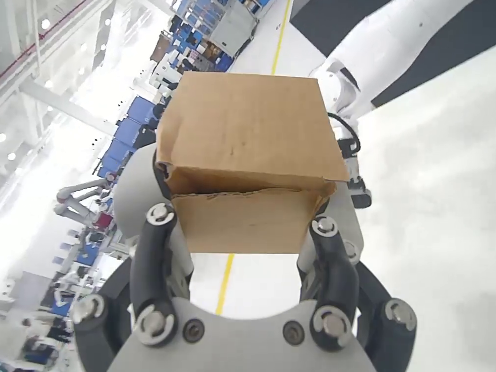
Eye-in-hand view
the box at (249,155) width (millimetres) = 78
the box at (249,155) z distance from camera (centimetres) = 10.1
